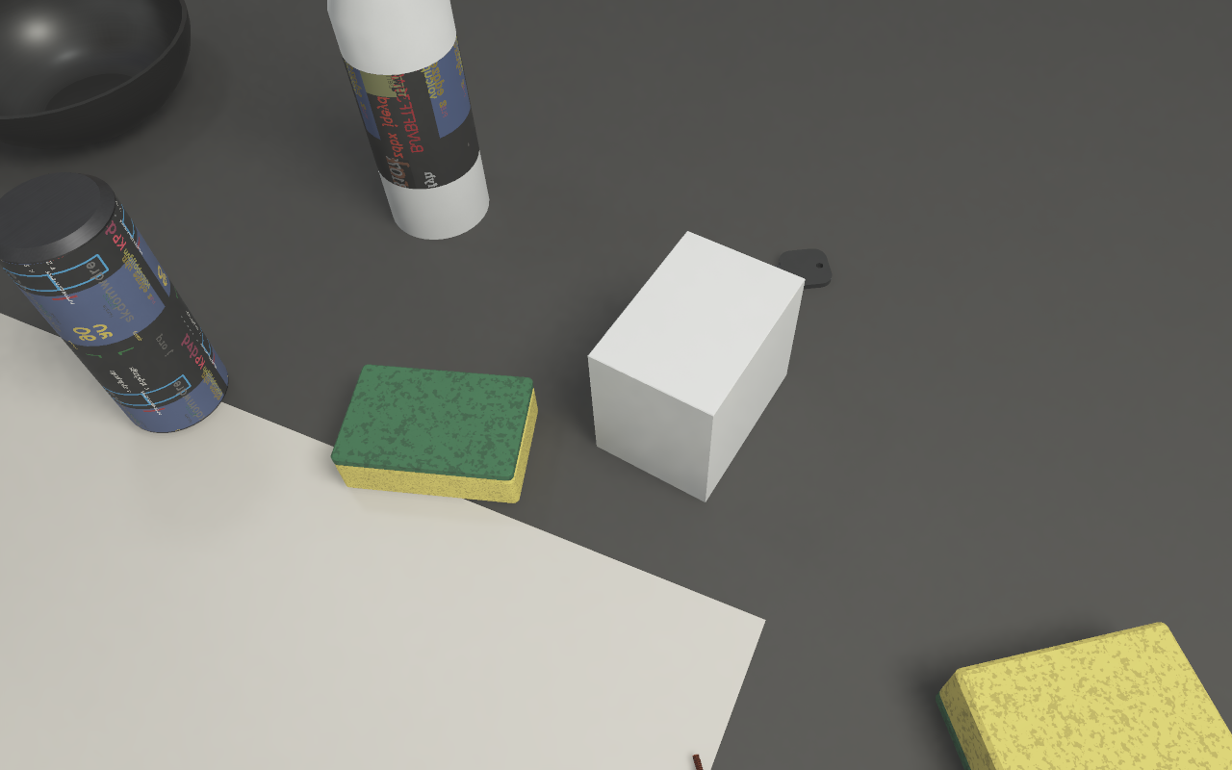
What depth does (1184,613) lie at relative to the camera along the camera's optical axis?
39.8 cm

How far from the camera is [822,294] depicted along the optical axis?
51.2 centimetres

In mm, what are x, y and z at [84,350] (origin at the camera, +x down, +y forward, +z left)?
(-15, 412, 240)

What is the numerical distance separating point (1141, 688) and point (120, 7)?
0.74 metres

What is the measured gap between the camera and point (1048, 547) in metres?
0.42

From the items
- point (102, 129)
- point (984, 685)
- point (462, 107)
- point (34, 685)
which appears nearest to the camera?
point (984, 685)

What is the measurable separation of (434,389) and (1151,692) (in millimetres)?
329

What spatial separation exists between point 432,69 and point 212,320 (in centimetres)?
19.1

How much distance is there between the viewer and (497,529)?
0.43 metres

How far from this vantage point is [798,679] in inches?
15.24

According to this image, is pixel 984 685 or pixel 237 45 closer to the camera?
pixel 984 685

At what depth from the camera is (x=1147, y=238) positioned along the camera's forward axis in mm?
528

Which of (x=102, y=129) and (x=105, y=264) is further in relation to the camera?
(x=102, y=129)

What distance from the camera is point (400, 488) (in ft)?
1.45

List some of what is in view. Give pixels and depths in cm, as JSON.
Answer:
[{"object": "sponge", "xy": [437, 433], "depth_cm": 43.2}, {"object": "key", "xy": [807, 267], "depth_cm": 52.0}]

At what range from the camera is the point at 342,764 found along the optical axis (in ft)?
1.22

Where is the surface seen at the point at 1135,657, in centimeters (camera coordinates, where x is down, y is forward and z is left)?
(10.6, 35.4, -20.1)

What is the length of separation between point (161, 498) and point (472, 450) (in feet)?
0.53
